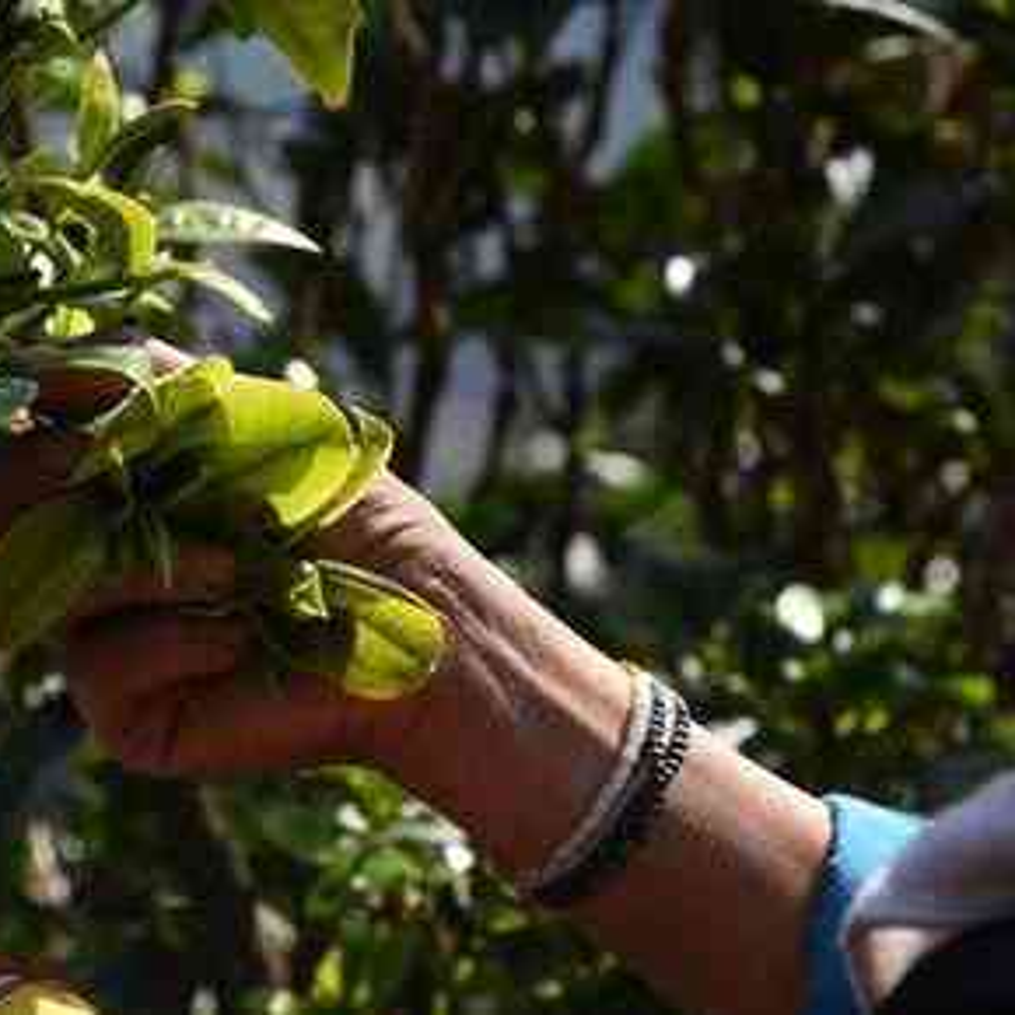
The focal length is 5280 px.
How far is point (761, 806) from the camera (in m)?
1.39
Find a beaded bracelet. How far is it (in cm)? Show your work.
Position in the image: (635, 803)
Edges: (558, 908), (687, 705)
Size in pixels = sqrt((687 - 558)^2 + (908 - 705)^2) = 241 px
Real size: about 6.3 cm
Depth = focal length * real size / size in pixels = 5280 * 6.3 / 241 = 138.0 cm
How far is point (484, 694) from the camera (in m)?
1.36
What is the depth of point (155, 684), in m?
1.31
